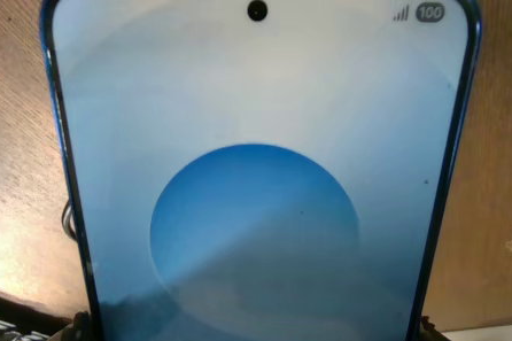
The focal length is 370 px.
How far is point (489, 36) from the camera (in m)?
0.153
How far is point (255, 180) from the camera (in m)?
0.072
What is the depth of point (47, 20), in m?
0.064
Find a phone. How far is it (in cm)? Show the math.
Pixel: (260, 115)
Edge pixels: (74, 206), (443, 206)
Apparent size = 443 - 74 = 369 px
Actual size ~ 7.4 cm
Distance = focal length * actual size / apparent size = 370 * 7.4 / 369 = 7.4 cm
